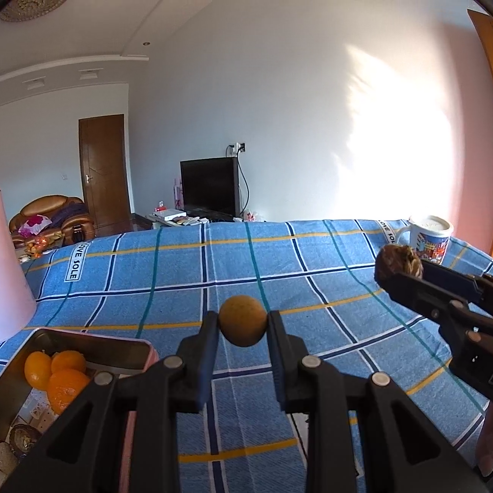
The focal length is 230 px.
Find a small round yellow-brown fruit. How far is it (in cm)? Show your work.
Position in the image: (243, 321)
Edges: (243, 294), (243, 347)
Size in pixels = 347 - 294 = 53 px
Physical size ~ 2.7 cm
Depth = focal length * physical size / size in pixels = 230 * 2.7 / 53 = 11.7 cm
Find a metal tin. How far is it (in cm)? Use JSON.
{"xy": [90, 341], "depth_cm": 17.1}
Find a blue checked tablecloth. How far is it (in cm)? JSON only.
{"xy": [324, 266], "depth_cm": 36.8}
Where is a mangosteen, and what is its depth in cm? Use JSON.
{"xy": [398, 264], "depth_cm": 12.2}
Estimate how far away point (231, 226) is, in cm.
40.6
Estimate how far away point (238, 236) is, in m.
0.392
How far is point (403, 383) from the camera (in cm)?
15.4
